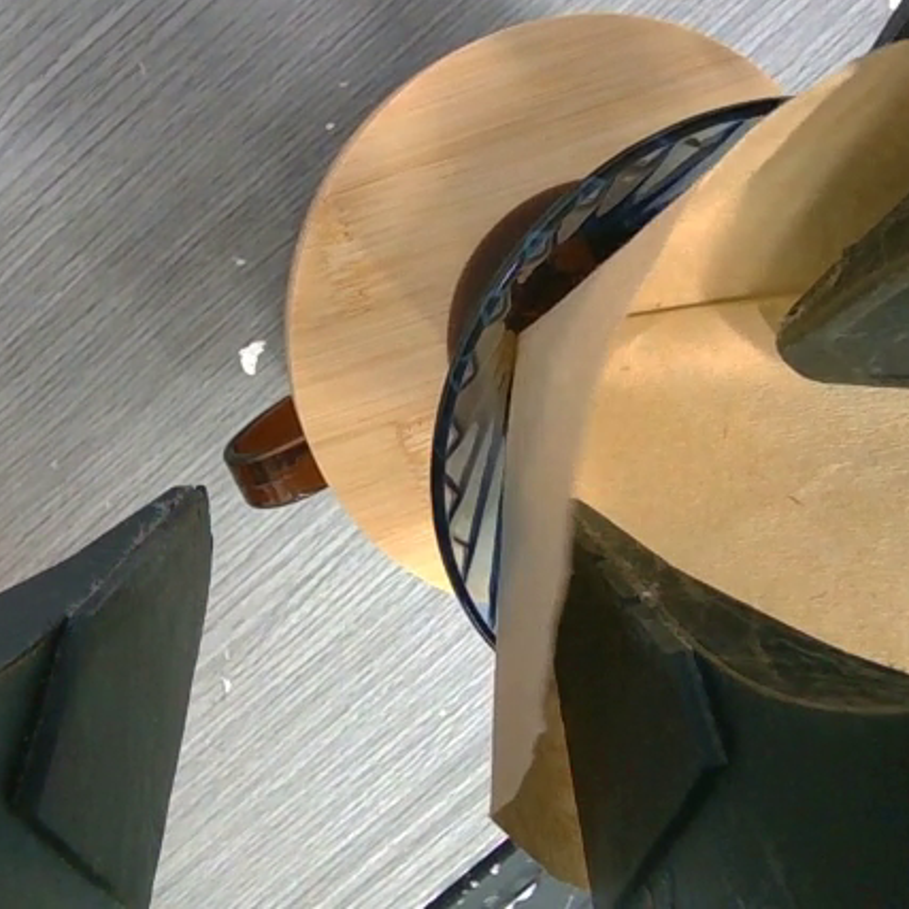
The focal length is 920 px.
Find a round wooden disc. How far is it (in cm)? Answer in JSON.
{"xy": [509, 120], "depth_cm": 16.9}
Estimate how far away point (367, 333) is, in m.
0.17
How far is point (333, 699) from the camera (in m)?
0.30
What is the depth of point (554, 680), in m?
0.12
